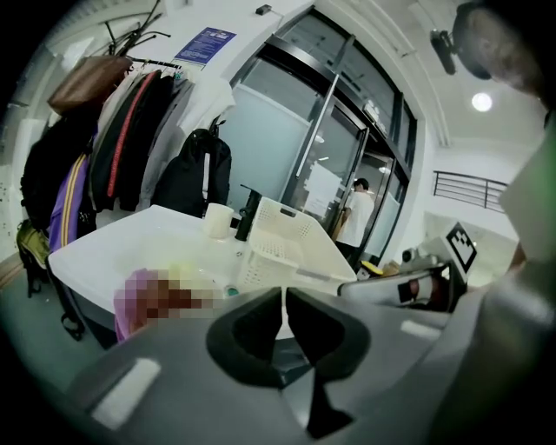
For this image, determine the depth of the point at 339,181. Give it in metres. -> I'd estimate 1.56 m.
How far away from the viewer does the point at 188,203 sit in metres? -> Somewhere near 0.48 m.
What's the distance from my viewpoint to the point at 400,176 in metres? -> Estimated at 2.19 m.
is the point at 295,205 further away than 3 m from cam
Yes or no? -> No
